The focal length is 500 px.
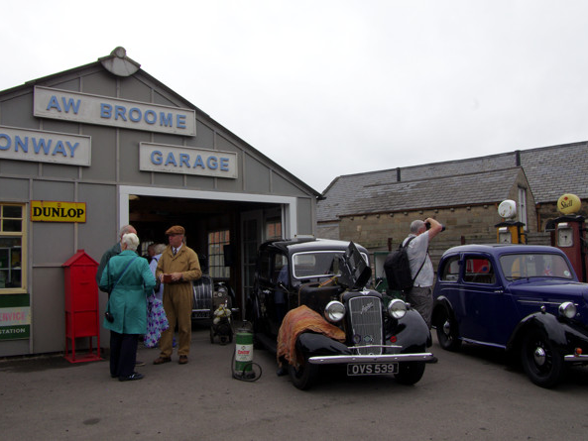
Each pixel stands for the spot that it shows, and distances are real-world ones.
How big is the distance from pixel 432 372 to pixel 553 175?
28.0m

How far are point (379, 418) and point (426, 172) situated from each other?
37010mm

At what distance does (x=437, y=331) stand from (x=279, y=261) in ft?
10.2

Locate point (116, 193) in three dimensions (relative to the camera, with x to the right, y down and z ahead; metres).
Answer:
(-3.12, -0.47, 8.63)

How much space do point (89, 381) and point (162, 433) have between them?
248 centimetres

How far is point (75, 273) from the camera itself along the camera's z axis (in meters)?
7.64

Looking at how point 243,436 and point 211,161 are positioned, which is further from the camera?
point 211,161

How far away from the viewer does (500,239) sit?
11.6m

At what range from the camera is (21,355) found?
760cm

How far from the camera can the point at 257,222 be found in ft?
40.3

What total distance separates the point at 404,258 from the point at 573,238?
4.76 metres

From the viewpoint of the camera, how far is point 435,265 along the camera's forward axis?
15.8 meters

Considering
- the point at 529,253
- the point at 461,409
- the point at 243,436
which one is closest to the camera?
the point at 243,436

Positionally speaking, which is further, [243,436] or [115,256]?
[115,256]

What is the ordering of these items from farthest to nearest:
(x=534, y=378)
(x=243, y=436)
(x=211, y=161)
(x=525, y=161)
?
1. (x=525, y=161)
2. (x=211, y=161)
3. (x=534, y=378)
4. (x=243, y=436)

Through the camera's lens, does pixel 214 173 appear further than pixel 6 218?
Yes

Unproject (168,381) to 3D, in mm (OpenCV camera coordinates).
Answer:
(-1602, 2042, 6259)

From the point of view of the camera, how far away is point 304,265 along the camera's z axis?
23.3 ft

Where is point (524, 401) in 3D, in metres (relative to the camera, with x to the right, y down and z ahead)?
(2.43, 1.92, 5.36)

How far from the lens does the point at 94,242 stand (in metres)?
8.32

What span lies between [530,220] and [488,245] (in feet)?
57.7

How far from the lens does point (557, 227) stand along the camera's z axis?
1038 centimetres

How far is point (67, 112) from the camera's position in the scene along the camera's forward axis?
8.24m
